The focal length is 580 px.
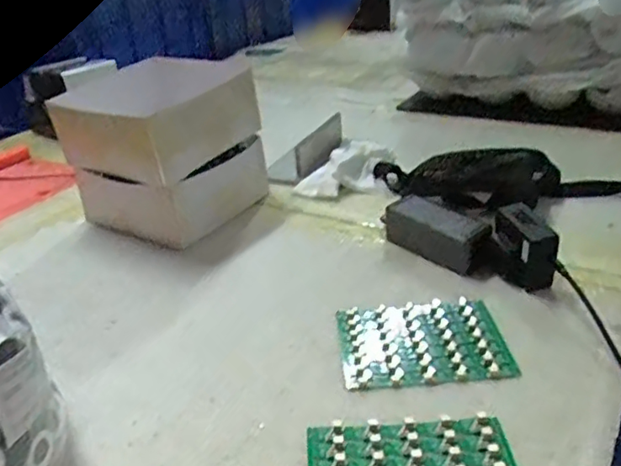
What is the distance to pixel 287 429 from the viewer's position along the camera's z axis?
0.493 m

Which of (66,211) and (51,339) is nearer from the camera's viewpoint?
(51,339)

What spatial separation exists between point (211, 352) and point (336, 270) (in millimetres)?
209

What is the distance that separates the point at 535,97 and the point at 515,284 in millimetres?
641

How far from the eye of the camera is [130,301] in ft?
2.120

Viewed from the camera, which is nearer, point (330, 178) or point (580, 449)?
point (580, 449)

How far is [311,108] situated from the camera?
1.318 m

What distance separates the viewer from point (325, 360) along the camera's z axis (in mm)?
563

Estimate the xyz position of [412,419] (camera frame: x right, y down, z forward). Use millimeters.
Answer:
(85, 155, 484)

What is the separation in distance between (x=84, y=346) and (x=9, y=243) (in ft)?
1.039

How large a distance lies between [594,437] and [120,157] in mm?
595

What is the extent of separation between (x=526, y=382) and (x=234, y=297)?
301mm

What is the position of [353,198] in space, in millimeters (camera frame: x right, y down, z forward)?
(63, -51, 849)

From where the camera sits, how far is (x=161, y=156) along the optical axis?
2.248 ft

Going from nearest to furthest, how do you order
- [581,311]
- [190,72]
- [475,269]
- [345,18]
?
[581,311]
[475,269]
[190,72]
[345,18]

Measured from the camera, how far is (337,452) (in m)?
0.459

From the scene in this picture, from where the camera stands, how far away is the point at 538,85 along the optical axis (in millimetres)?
1091

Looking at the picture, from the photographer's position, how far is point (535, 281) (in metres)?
0.628

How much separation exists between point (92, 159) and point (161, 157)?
136 mm

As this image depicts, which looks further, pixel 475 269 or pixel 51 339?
pixel 475 269

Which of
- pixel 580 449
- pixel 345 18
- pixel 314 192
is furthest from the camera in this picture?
pixel 345 18

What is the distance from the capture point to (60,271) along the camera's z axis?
720mm

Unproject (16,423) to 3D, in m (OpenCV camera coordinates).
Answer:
(-0.179, 0.116, 0.352)
